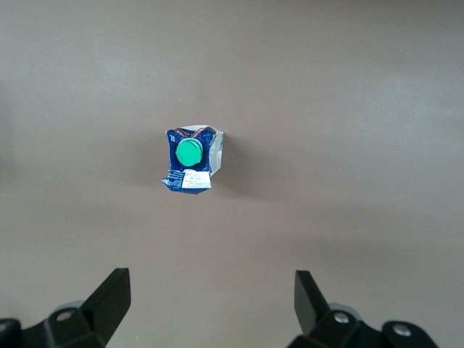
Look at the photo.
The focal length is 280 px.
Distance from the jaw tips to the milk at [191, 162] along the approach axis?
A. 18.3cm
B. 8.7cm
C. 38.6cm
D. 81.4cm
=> A
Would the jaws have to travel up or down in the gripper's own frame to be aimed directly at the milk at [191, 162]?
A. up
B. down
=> A
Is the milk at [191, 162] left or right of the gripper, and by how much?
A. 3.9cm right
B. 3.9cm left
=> B
